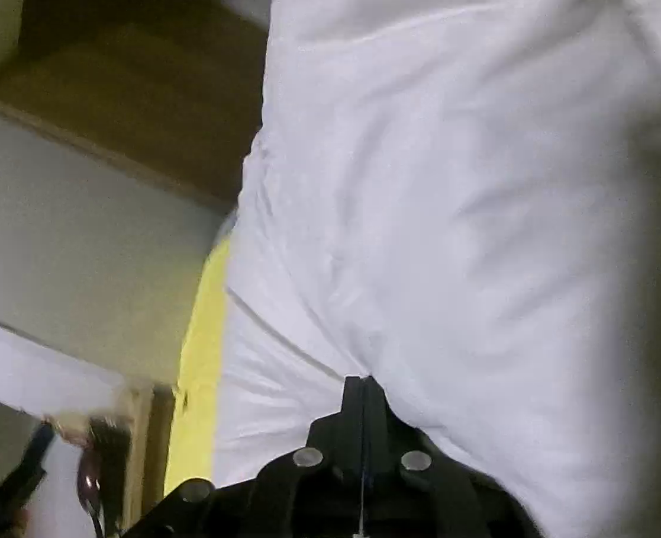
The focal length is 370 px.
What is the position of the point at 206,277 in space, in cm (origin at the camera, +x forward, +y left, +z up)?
(85.6, 30.6, -1.8)

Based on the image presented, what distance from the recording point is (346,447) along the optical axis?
0.082 metres

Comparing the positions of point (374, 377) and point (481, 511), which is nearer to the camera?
point (481, 511)

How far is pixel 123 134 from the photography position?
85.5cm

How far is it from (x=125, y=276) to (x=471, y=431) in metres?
0.844

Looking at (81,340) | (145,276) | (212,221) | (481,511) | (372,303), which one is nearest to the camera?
(481,511)

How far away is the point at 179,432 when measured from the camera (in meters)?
0.646

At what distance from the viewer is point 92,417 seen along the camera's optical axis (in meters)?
0.851

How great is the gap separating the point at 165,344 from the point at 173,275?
0.557 ft

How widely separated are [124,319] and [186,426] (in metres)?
0.276

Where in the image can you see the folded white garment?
(461, 188)

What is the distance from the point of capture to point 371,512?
63 millimetres

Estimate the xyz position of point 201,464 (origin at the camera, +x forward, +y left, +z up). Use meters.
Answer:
(0.492, 0.214, -0.304)

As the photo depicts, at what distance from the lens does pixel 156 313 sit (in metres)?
0.761

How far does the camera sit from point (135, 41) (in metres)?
0.972

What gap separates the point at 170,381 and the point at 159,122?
733mm

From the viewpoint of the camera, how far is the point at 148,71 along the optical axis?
38.19 inches

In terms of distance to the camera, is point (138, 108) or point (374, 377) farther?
point (138, 108)
